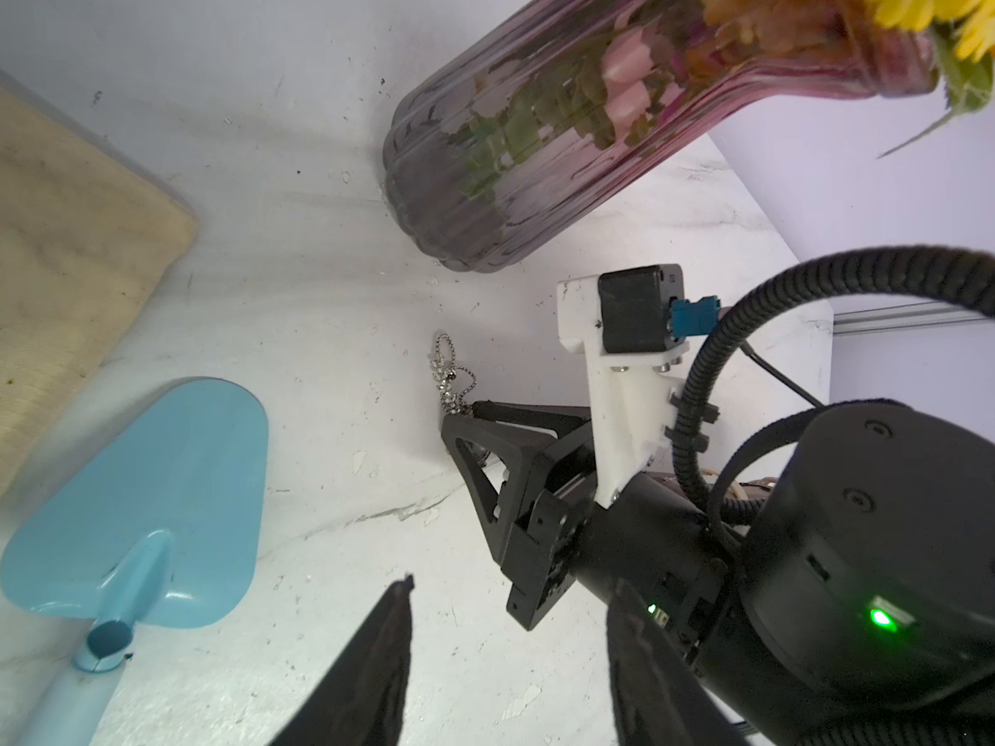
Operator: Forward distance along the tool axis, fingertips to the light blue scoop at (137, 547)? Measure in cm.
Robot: Estimated 4.3cm.
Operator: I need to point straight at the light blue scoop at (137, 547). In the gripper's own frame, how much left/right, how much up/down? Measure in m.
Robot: Move the gripper 0.135m left and 0.033m down.
